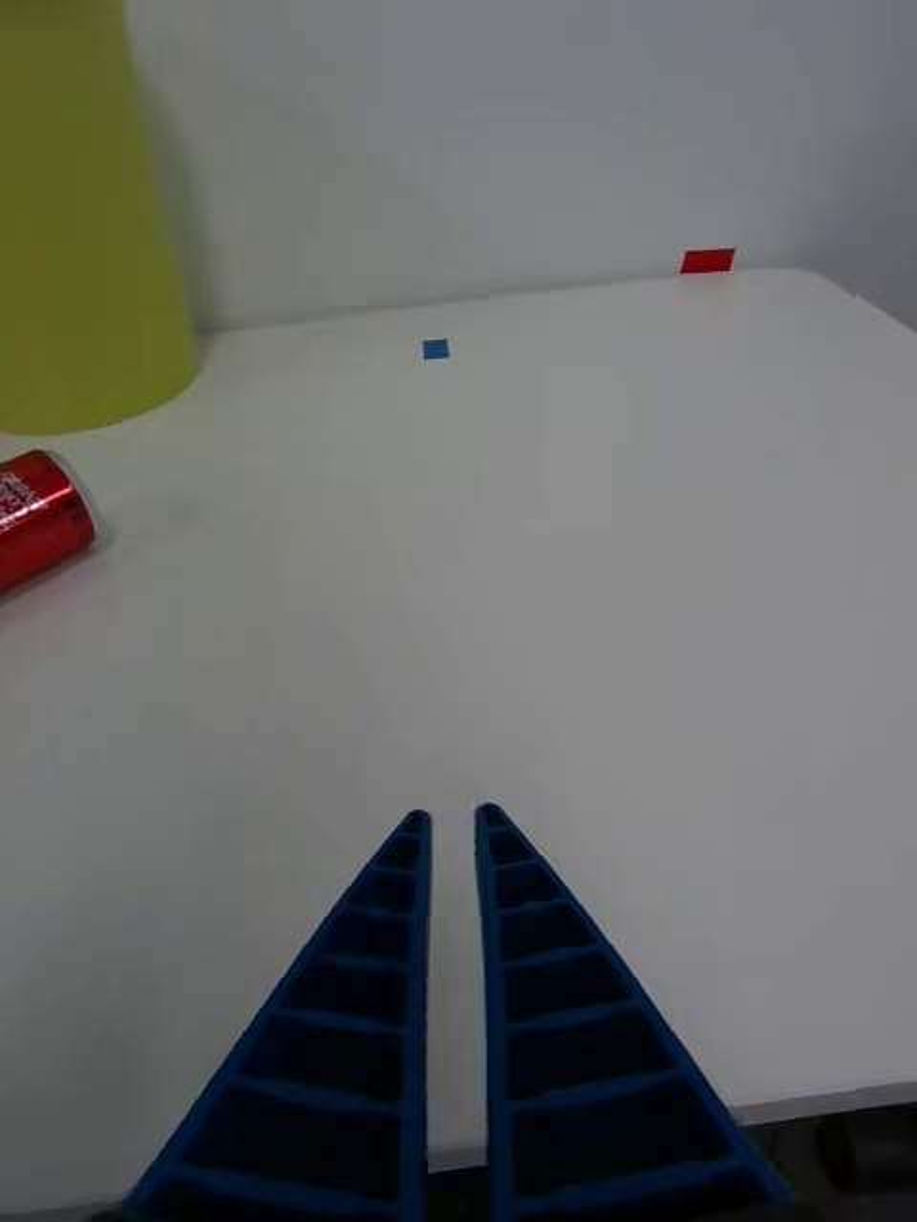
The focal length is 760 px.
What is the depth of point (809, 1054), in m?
0.183
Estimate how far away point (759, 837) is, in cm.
23.0
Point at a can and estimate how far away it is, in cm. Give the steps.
Location: (35, 520)
Endpoints: (48, 453), (48, 571)
Apparent span = 571 - 453 = 118 px
Physical span ~ 5.7 cm
Distance = focal length * physical span / apparent span = 760 * 5.7 / 118 = 36.7 cm
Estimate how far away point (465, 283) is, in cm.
63.9
